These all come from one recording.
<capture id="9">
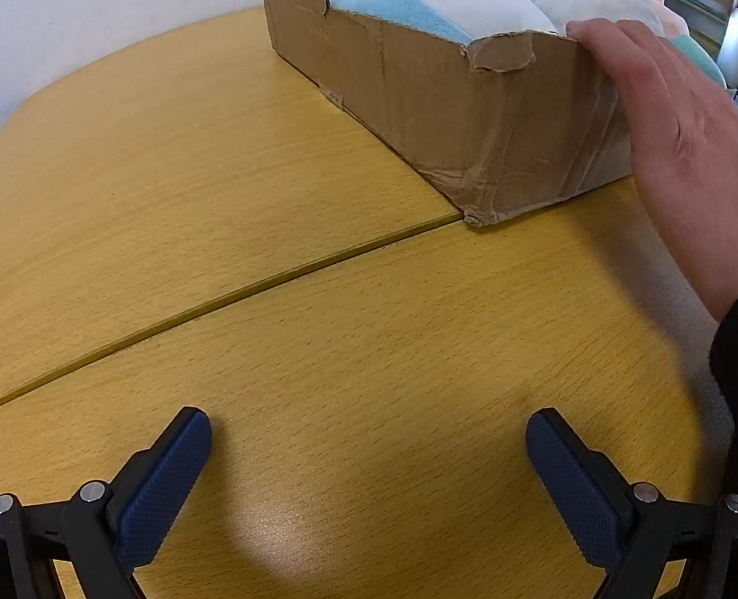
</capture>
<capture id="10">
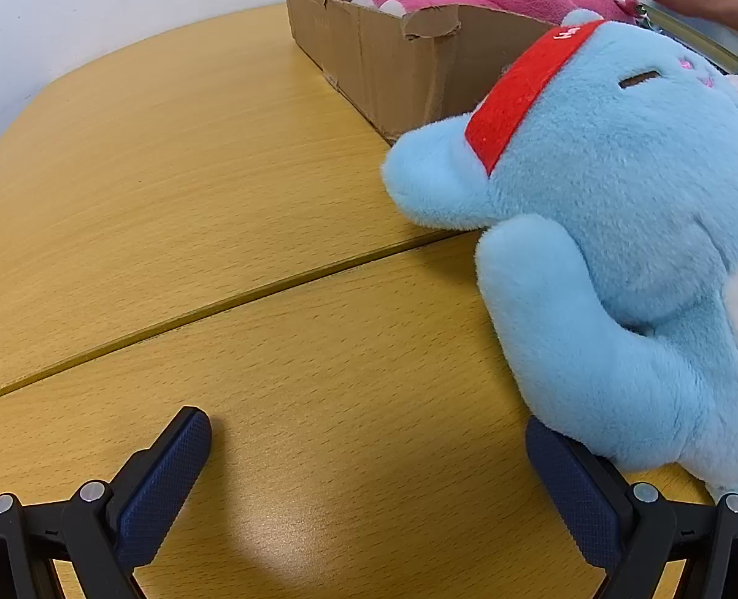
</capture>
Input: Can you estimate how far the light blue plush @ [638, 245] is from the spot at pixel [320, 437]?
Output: roughly 10.4 centimeters
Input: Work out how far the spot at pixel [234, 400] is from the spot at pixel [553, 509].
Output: roughly 11.2 centimeters
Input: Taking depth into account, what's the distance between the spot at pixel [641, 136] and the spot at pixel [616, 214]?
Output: roughly 1.9 centimeters
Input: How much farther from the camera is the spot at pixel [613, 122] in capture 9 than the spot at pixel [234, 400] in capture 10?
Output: 2.8 centimeters
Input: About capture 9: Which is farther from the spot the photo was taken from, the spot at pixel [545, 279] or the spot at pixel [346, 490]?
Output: the spot at pixel [545, 279]
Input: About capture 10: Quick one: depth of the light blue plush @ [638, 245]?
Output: roughly 6.7 centimeters
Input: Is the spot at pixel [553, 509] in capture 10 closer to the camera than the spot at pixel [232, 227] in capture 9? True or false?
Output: true
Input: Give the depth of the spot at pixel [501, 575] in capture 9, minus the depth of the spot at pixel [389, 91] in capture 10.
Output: -8.5 centimeters
